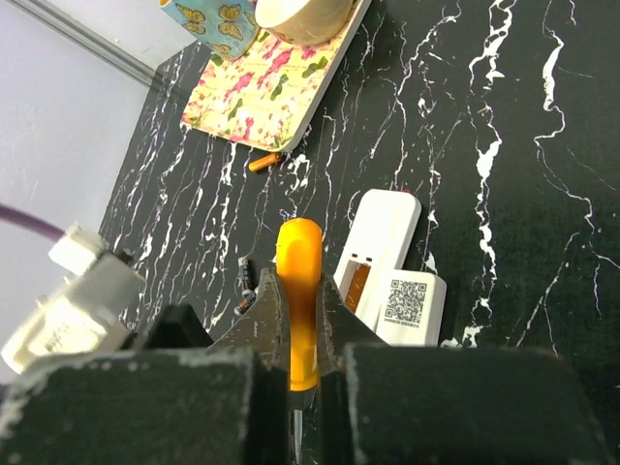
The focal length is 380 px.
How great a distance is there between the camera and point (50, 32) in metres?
0.705

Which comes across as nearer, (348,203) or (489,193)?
(489,193)

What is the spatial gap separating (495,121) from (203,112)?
441 mm

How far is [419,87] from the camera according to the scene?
0.319 m

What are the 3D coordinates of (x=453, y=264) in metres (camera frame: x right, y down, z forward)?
(0.093, 0.019, 0.252)

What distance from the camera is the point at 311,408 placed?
284 millimetres

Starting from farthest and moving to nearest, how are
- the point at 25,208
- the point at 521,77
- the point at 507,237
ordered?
the point at 25,208 → the point at 521,77 → the point at 507,237

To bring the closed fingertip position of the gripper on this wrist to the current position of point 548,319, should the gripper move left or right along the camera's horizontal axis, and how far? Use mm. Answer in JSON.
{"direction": "right", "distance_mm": 131}

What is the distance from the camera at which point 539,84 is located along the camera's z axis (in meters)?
0.252

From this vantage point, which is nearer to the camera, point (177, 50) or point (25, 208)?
point (25, 208)

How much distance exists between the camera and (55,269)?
0.700m

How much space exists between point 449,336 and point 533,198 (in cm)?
10.1

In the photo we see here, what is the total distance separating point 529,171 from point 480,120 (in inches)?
2.24

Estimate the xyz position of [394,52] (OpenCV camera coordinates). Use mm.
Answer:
(76, -172, 353)

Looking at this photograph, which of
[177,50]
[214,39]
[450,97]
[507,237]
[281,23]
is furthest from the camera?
[177,50]

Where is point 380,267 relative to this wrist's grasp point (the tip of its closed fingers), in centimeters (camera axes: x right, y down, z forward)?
(4.8, 0.3, 11.8)

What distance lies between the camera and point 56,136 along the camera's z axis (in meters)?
0.709

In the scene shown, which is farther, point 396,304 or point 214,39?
point 214,39

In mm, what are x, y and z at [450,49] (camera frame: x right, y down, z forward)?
(113, -154, 311)

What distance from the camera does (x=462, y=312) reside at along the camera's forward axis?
238 mm

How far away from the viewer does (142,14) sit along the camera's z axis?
2.248ft

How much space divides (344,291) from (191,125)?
0.413 meters

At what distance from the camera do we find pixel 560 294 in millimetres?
207

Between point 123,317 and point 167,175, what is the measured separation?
22.4 cm

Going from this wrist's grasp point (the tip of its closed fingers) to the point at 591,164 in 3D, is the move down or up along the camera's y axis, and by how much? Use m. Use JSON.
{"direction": "up", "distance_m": 0.061}

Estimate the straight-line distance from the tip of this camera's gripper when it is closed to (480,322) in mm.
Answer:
135
